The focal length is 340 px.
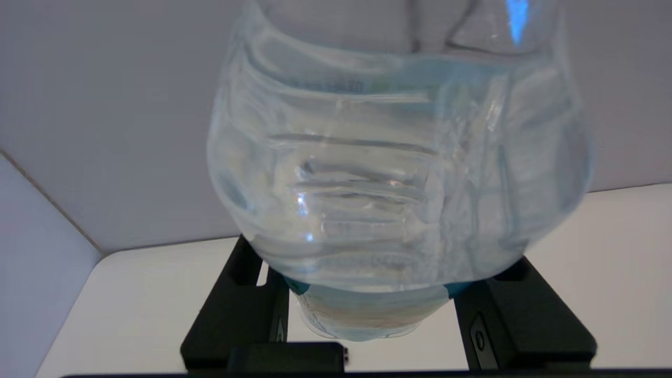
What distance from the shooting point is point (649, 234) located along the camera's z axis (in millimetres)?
390

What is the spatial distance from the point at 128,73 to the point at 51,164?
149mm

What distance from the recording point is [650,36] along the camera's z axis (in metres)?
0.306

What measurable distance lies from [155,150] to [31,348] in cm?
23.7

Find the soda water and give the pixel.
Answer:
[399,173]

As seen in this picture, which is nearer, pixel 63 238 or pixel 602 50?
pixel 602 50

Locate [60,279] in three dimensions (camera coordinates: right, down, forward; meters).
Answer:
(-0.322, 0.099, 0.385)

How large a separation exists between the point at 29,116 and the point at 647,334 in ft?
1.997

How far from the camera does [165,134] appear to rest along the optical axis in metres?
0.333

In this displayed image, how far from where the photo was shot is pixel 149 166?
358 millimetres

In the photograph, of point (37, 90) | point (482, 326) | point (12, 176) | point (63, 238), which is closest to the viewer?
point (482, 326)

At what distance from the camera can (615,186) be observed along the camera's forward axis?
442mm

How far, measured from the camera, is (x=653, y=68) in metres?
0.330

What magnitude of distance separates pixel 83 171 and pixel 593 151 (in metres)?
0.564

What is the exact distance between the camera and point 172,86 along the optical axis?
11.87 inches

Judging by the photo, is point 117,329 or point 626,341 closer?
point 626,341

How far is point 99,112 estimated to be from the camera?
313 mm

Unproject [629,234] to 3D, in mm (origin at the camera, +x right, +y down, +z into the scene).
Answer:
(339, 48, 394)
